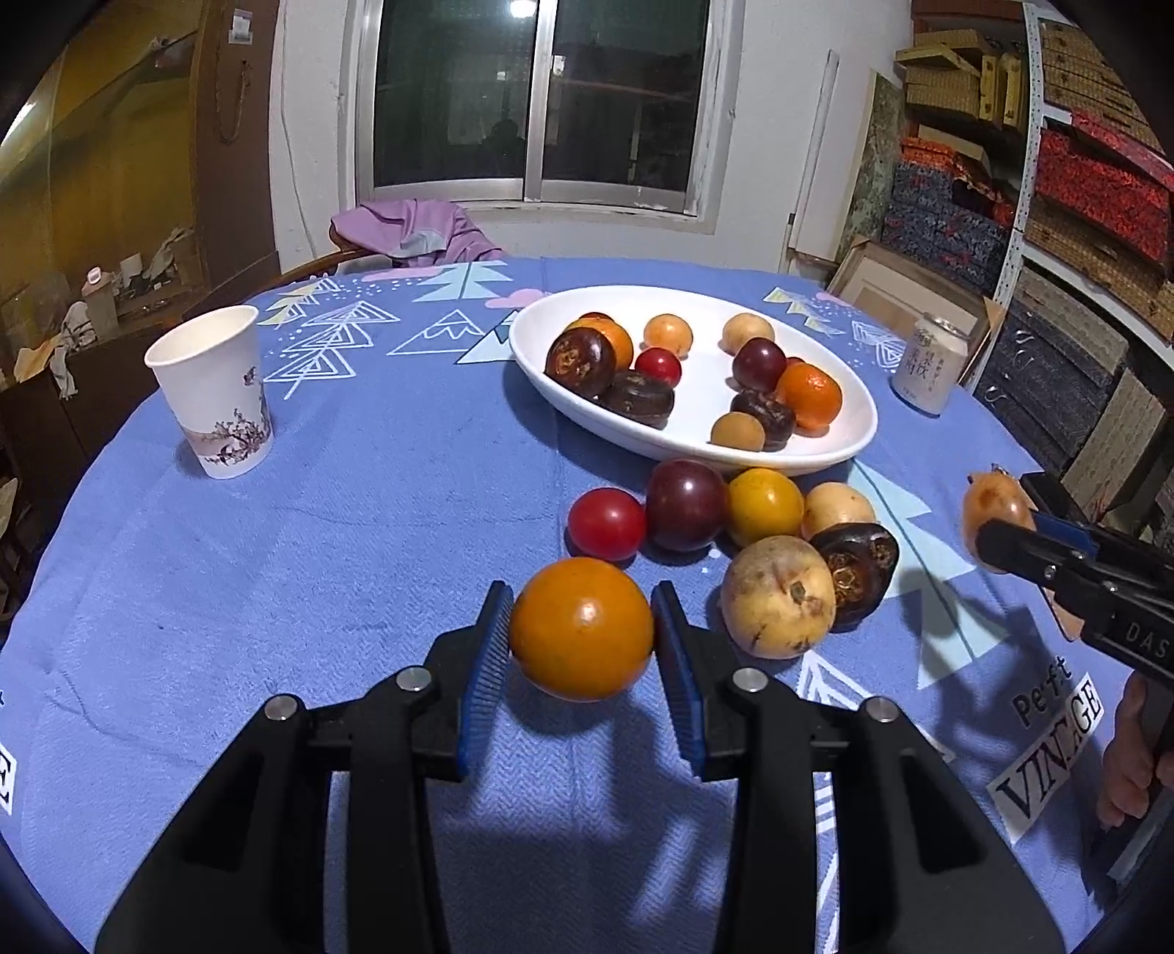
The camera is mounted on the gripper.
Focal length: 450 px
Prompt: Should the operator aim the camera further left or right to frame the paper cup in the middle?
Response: left

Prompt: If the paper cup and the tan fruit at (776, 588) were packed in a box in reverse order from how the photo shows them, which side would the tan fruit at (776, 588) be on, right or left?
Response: left

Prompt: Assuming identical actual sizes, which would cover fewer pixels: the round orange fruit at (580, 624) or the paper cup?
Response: the paper cup

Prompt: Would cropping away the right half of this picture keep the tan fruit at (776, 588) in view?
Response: no

